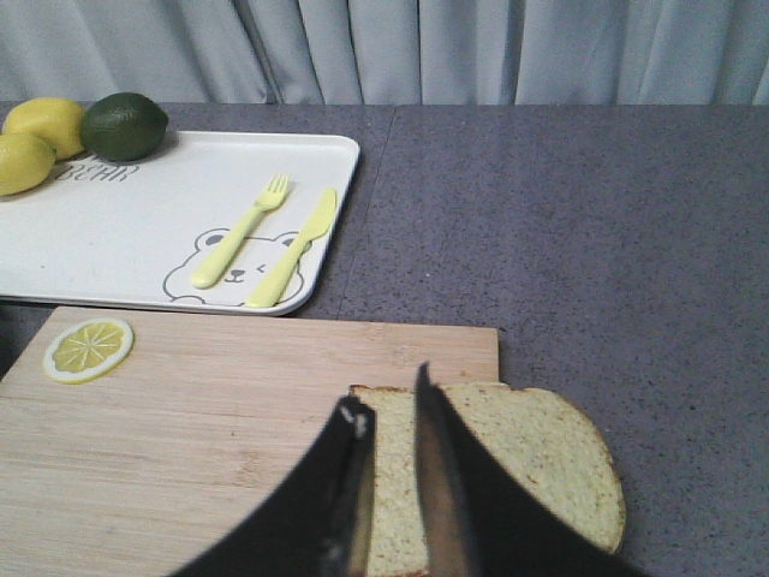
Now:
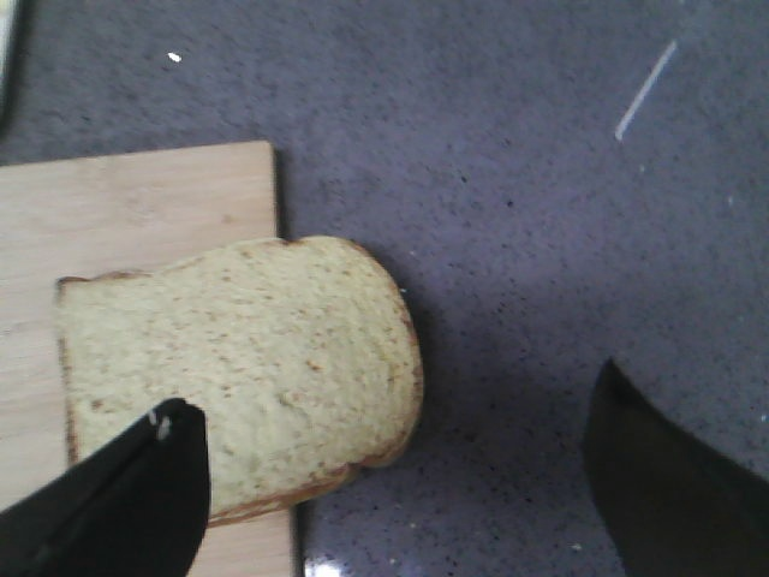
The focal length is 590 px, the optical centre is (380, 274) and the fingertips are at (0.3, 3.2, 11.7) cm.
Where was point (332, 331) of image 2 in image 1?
[548, 457]
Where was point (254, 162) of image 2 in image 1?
[484, 340]
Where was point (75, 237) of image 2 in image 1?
[358, 366]
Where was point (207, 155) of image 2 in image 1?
[451, 331]
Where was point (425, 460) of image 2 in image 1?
out of view
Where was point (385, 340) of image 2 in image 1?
[592, 473]
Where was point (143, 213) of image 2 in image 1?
[404, 360]
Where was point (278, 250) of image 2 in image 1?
[506, 392]
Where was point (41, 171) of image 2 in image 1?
[338, 325]
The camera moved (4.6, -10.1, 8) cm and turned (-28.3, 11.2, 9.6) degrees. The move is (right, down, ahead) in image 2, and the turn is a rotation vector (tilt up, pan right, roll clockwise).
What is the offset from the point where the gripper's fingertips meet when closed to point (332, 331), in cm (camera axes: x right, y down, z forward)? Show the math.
In image 1: (548, 457)
Lens distortion: small
Corrected for the turn = (548, 457) rotated by (28.3, -11.2, -9.6) degrees = (427, 138)
Shift in y = 138 - 331 = -193 px
Pixels from centre = 138 - 274 = -136 px
Depth = (focal length * move down - pixels from centre * move ahead) / shift = (590 * (-10.1) - (-136) * 8) / (-193) = (-5959 - (-1088)) / (-193) = -4871 / (-193) = 25.2 cm
Right of the camera = (x - centre x) * depth / focal length = (332 - 380) * 25.2 / 590 = -2.1 cm
Down from the camera = (y - centre y) * depth / focal length = (331 - 274) * 25.2 / 590 = 2.4 cm
Offset = (right, down, depth) - fingertips = (-2.1, 2.4, 25.2) - (0.3, 3.2, 11.7) = (-2.4, -0.8, 13.5) cm
Would closing now pinch that exact spot? no
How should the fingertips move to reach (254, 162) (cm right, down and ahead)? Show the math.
In image 1: (484, 340)
Lens distortion: small
Corrected for the turn = (484, 340) rotated by (28.3, -11.2, -9.6) degrees = (353, 29)
Shift in y = 29 - 162 = -133 px
Pixels from centre = 29 - 274 = -245 px
Depth = (focal length * move down - pixels from centre * move ahead) / shift = (590 * (-10.1) - (-245) * 8) / (-133) = (-5959 - (-1960)) / (-133) = -3999 / (-133) = 30.1 cm
Right of the camera = (x - centre x) * depth / focal length = (254 - 380) * 30.1 / 590 = -6.4 cm
Down from the camera = (y - centre y) * depth / focal length = (162 - 274) * 30.1 / 590 = -5.7 cm
Offset = (right, down, depth) - fingertips = (-6.4, -5.7, 30.1) - (0.3, 3.2, 11.7) = (-6.7, -8.9, 18.4) cm
Would closing now pinch that exact spot? no
